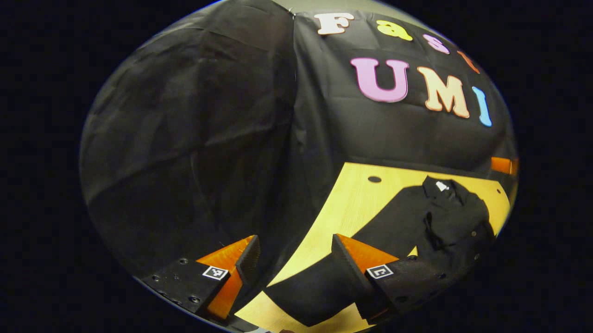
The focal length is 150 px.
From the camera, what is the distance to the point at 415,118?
517 millimetres

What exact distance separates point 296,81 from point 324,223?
0.83 metres

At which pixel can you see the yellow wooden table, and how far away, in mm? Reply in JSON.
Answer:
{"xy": [352, 199], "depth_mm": 381}

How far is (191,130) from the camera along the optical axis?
9.20 inches

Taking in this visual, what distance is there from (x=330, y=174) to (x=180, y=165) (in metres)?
0.81

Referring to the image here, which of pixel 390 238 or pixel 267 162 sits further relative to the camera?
pixel 267 162

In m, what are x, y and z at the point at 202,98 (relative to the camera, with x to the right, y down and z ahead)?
(-0.204, -0.171, 0.237)

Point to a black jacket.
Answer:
(451, 217)

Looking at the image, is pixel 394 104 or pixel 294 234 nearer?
pixel 394 104

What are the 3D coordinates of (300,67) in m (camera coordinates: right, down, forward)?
(0.027, -0.688, 0.685)

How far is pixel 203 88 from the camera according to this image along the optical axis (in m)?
0.23

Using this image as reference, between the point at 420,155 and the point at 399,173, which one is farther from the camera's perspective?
the point at 420,155

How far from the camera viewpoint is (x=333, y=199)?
390 mm

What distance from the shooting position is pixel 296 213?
2.663 ft

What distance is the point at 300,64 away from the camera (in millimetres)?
677

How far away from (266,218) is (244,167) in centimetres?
23.8

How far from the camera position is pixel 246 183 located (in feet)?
1.31

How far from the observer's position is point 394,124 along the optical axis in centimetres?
59.6

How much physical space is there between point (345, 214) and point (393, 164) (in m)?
0.56
